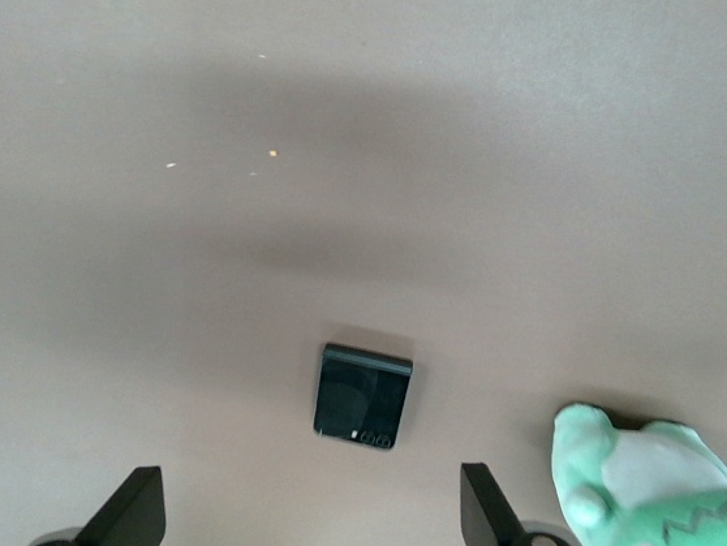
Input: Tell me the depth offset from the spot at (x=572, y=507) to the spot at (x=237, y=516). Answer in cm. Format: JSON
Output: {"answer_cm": 17.2}
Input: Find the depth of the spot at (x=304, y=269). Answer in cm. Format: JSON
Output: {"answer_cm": 38.4}
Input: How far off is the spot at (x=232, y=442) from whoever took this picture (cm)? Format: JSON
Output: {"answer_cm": 45.4}
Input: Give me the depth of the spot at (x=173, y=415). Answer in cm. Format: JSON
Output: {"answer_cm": 45.3}
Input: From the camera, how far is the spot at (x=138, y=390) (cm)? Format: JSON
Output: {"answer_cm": 45.0}
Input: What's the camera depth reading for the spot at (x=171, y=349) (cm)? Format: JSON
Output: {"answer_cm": 42.8}
